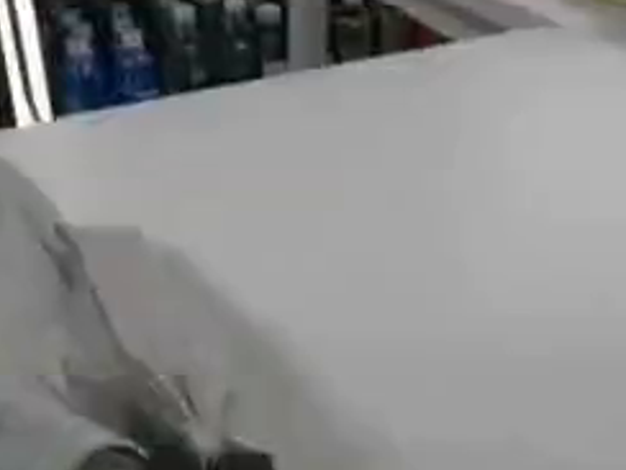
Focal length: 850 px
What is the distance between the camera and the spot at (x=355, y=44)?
138.5 cm.
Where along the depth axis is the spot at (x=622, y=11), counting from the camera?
64.3 cm.
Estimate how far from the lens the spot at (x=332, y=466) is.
27.0 cm.
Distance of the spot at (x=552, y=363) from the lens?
31.7 cm.
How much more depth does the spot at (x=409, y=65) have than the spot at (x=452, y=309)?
21.5 cm.
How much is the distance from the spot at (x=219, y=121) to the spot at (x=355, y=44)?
93.7 cm.
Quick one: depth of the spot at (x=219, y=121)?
48.5 cm.
